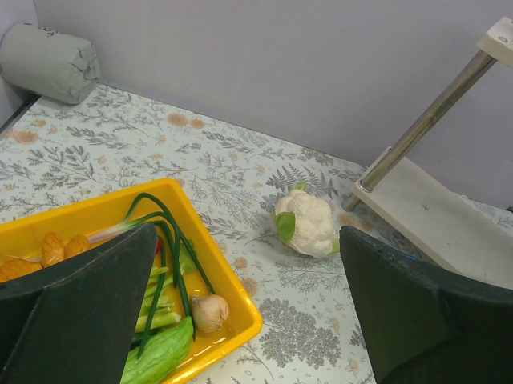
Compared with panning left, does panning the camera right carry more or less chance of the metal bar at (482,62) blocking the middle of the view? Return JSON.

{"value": "more"}

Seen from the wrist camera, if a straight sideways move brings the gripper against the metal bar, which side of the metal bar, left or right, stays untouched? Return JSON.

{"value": "right"}

